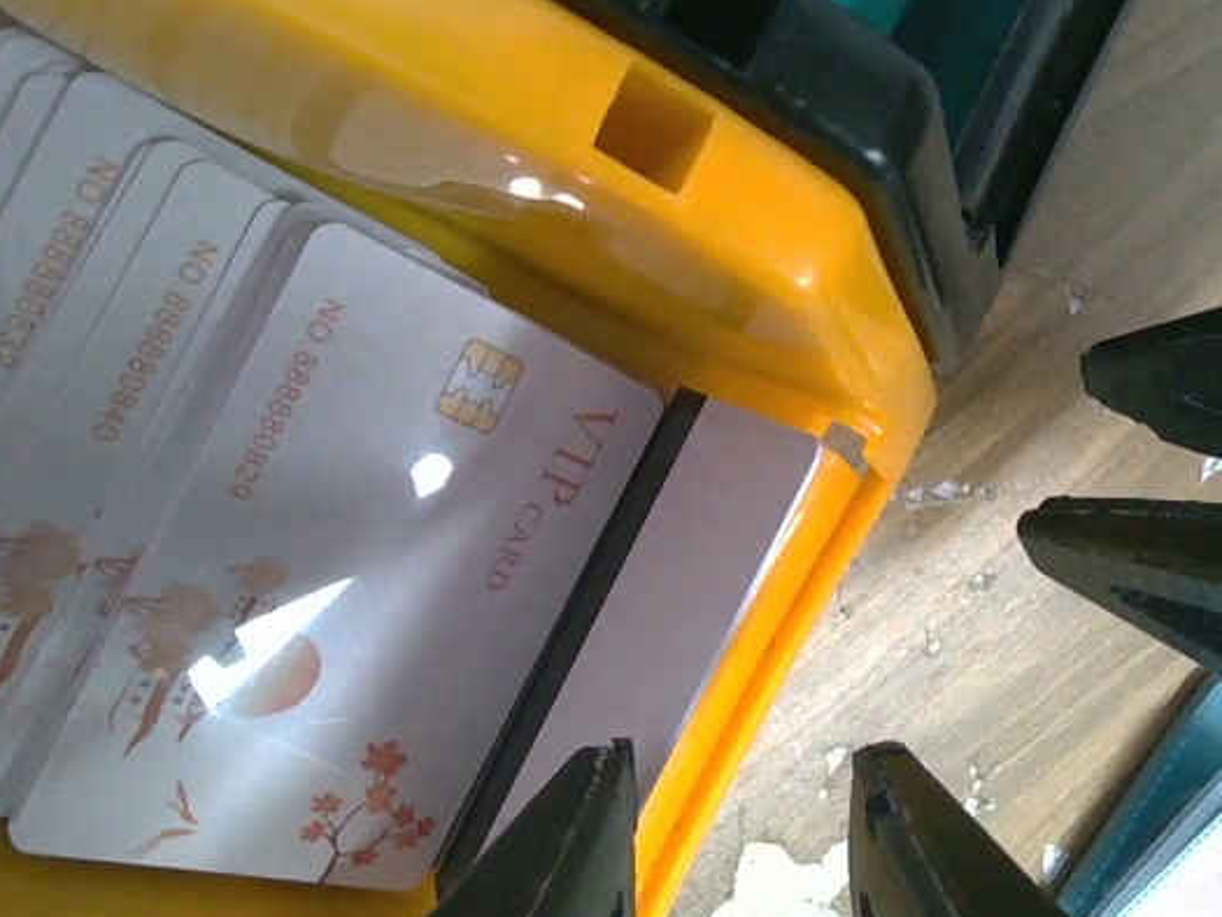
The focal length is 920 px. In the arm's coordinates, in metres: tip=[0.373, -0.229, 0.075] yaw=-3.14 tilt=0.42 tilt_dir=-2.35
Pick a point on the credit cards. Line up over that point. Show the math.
Credit cards: at (299, 580)
Going straight down, the gripper lands at: (696, 727)
Error right in the picture ≈ -0.047 m
Error up in the picture ≈ 0.017 m
Picture right, in the arm's axes = (cos(yaw), sin(yaw)) = (cos(-3.14), sin(-3.14)) = (-1.000, -0.002)
Picture up, in the arm's axes = (-sin(yaw), cos(yaw)) = (0.002, -1.000)
Move = error right * picture right + error up * picture up = -0.047 * (-1.000, -0.002) + 0.017 * (0.002, -1.000) = (0.047, -0.017) m
Target = tip + move = (0.373, -0.229) + (0.047, -0.017) = (0.420, -0.246) m
Distance to move = sqrt(0.047^2 + (-0.017)^2) = 0.050 m
Lined up already (within 0.02 m)? 0.050 >= 0.02, so no
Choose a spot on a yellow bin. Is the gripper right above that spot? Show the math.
Yellow bin: at (462, 115)
Going straight down, the gripper lands at: (696, 727)
Error right in the picture ≈ -0.024 m
Error up in the picture ≈ 0.063 m
Picture right, in the arm's axes = (cos(yaw), sin(yaw)) = (cos(-3.14), sin(-3.14)) = (-1.000, -0.002)
Picture up, in the arm's axes = (-sin(yaw), cos(yaw)) = (0.002, -1.000)
Move = error right * picture right + error up * picture up = -0.024 * (-1.000, -0.002) + 0.063 * (0.002, -1.000) = (0.024, -0.063) m
Target = tip + move = (0.373, -0.229) + (0.024, -0.063) = (0.397, -0.292) m
Distance to move = sqrt(0.024^2 + (-0.063)^2) = 0.067 m
Lined up (within 0.02 m)? 0.067 >= 0.02, so no
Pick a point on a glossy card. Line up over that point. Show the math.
Glossy card: at (368, 606)
Going straight down, the gripper lands at: (696, 727)
Error right in the picture ≈ -0.039 m
Error up in the picture ≈ 0.013 m
Picture right, in the arm's axes = (cos(yaw), sin(yaw)) = (cos(-3.14), sin(-3.14)) = (-1.000, -0.002)
Picture up, in the arm's axes = (-sin(yaw), cos(yaw)) = (0.002, -1.000)
Move = error right * picture right + error up * picture up = -0.039 * (-1.000, -0.002) + 0.013 * (0.002, -1.000) = (0.039, -0.013) m
Target = tip + move = (0.373, -0.229) + (0.039, -0.013) = (0.412, -0.242) m
Distance to move = sqrt(0.039^2 + (-0.013)^2) = 0.041 m
Lined up already (within 0.02 m)? 0.041 >= 0.02, so no
